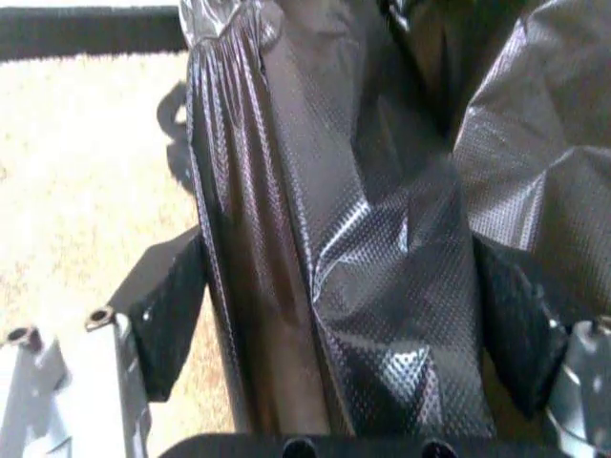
pixel x=175, y=109/pixel x=203, y=411 farther from lens:
pixel x=175, y=109
pixel x=175, y=109–pixel x=203, y=411 distance (cm):
26.8
pixel x=147, y=218 depth from viewpoint (cm):
33.8
pixel x=27, y=73 camera distance (cm):
35.2
pixel x=96, y=123 observed depth (cm):
35.5
